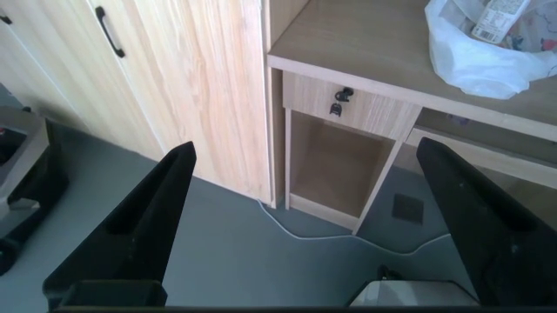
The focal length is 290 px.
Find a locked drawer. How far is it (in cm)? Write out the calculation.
Location: (364, 111)
Opposite edges: (283, 90), (412, 124)
Size in the image = √((412 − 283)² + (124 − 90)²) = 133 px
True size ≈ 28.7 cm
Depth = focal length × true size / size in the image = 290 × 28.7 / 133 = 62.6 cm
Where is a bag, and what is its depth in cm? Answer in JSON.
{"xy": [492, 70], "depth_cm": 48.6}
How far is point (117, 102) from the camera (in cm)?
93.3
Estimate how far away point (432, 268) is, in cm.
100.9
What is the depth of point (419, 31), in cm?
64.9
